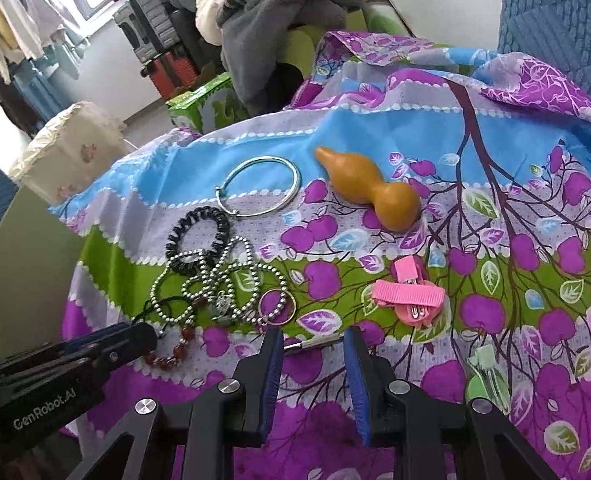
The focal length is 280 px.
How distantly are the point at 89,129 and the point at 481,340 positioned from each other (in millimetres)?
861

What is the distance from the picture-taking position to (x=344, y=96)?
0.721 feet

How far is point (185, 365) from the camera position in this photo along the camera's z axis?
0.446 feet

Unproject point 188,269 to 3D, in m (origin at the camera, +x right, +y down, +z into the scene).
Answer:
(-0.070, 0.018, 0.170)

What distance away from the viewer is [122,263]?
0.613ft

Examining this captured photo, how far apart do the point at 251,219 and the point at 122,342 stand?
4.42 inches

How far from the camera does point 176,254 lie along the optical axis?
183 millimetres

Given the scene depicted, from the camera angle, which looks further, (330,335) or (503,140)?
(503,140)

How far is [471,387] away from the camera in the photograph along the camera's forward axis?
8.8 centimetres

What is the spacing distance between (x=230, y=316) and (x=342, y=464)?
0.312 feet

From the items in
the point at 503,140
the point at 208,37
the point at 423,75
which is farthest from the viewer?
the point at 208,37

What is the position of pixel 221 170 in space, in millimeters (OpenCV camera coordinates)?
(-63, -60, 227)

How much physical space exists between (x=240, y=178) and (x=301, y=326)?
129mm

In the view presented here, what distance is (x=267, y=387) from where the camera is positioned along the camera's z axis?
76 mm

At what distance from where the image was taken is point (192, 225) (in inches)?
7.76

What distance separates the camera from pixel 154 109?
1847 mm

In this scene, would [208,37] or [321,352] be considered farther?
[208,37]

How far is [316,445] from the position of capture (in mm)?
97

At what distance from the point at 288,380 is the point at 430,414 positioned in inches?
3.03

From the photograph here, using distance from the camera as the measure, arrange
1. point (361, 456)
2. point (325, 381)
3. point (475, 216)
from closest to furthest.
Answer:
point (361, 456), point (325, 381), point (475, 216)

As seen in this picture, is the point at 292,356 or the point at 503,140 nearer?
the point at 292,356

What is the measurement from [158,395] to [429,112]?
0.897ft

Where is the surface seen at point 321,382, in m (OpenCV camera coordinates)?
(0.011, 0.065, 0.114)
